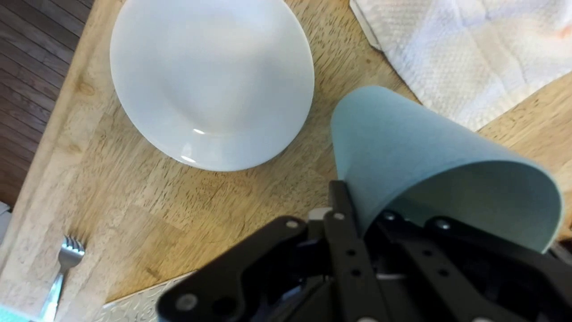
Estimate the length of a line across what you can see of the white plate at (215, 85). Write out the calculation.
Real size ≈ 17.6 cm
Opposite edges: (114, 85), (314, 85)
Size in pixels = 314 − 114 = 200 px
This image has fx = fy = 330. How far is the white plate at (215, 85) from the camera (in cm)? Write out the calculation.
Distance from the camera = focal length × real size / size in pixels = 330 × 17.6 / 200 = 29.0 cm
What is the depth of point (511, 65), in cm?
27.5
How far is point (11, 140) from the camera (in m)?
1.445
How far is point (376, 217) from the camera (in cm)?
12.6
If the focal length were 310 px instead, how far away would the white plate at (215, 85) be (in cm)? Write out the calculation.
Distance from the camera = focal length × real size / size in pixels = 310 × 17.6 / 200 = 27.3 cm
